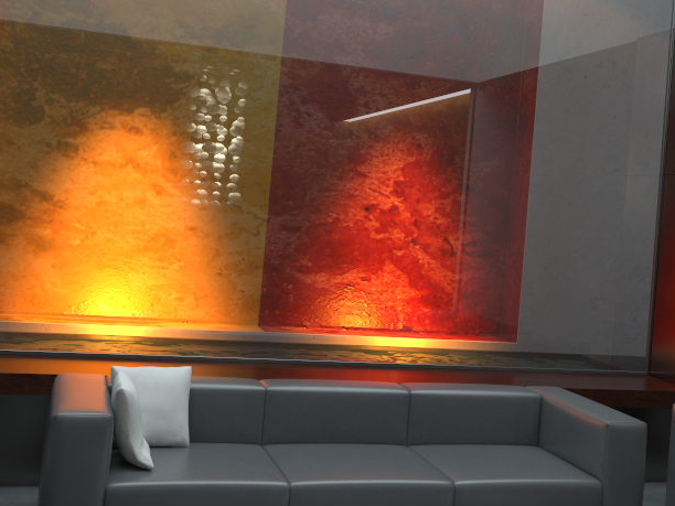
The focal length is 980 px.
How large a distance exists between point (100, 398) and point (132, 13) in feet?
7.98

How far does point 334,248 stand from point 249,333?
73 centimetres

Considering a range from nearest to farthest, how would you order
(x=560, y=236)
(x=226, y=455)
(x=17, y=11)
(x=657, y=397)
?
(x=226, y=455) → (x=17, y=11) → (x=657, y=397) → (x=560, y=236)

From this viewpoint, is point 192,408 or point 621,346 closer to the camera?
point 192,408

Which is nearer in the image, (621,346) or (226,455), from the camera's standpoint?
(226,455)

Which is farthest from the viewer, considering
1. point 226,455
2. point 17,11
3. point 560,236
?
point 560,236

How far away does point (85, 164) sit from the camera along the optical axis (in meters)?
5.66

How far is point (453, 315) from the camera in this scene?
6.30 meters

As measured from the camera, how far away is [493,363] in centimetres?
640

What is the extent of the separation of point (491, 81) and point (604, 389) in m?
2.08

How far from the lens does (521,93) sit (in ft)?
20.8

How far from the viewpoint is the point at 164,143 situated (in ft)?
18.9

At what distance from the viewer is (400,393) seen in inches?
200

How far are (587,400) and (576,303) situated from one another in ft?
4.97

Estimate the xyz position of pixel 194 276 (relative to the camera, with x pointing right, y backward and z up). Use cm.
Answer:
(-84, -586, -13)

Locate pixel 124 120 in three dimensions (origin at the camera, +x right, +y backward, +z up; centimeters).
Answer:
(-123, -570, 77)

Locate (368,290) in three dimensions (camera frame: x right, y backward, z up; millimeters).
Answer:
(198, -6144, -233)

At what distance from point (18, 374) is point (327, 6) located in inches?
109

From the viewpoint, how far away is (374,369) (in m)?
6.05

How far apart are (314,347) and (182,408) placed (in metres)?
1.52

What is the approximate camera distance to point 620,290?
21.7 feet

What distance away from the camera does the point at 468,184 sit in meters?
6.27

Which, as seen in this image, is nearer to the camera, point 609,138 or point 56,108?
point 56,108
